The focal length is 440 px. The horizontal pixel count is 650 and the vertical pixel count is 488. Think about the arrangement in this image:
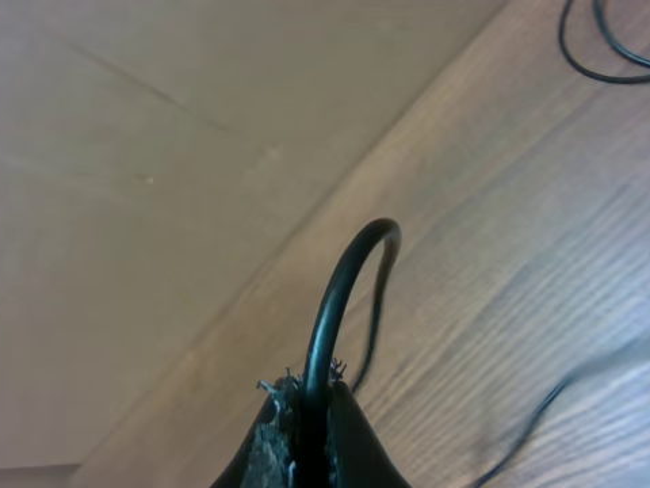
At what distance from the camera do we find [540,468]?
364 mm

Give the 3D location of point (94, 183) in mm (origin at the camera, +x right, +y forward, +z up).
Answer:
(-248, 468, 65)

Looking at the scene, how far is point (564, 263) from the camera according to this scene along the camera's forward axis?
39.1 cm

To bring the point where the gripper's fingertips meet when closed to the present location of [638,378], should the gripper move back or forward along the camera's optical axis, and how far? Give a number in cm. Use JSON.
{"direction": "forward", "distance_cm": 24.0}

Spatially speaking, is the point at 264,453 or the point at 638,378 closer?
the point at 264,453

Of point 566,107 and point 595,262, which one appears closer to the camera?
point 595,262

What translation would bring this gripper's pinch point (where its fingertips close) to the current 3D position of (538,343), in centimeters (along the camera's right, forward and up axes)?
(19.0, 29.4, -5.4)

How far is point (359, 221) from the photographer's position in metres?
0.566

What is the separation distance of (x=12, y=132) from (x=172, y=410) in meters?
0.518

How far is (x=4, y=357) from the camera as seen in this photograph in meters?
0.599

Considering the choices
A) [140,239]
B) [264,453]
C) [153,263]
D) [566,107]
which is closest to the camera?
[264,453]

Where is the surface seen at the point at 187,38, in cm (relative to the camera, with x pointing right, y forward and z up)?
(-12.7, 40.3, 19.0)

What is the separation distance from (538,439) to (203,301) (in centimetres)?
48.3

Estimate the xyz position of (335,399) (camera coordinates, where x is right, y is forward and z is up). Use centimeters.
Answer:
(0.2, 8.0, -2.8)

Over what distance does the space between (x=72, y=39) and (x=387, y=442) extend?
1.590ft

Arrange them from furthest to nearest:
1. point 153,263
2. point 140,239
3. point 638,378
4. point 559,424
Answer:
point 153,263
point 140,239
point 559,424
point 638,378

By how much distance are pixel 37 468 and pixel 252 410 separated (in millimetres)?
570

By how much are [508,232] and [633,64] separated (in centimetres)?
18.3

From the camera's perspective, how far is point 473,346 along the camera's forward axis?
1.401 feet

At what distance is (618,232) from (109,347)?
26.38 inches

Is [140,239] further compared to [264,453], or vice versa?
[140,239]

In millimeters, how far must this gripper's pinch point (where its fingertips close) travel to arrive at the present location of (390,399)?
407

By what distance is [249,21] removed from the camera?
413mm

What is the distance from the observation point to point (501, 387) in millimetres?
401

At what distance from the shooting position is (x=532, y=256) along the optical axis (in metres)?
0.410

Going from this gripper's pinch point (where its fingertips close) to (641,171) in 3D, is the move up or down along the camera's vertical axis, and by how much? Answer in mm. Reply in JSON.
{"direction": "up", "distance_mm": 95}

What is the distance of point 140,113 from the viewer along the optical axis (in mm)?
435
